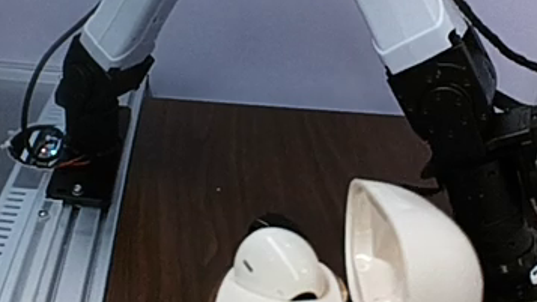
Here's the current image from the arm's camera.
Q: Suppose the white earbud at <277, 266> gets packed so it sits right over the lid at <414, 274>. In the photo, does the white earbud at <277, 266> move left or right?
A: right
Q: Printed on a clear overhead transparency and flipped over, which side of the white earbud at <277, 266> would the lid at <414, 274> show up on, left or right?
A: left
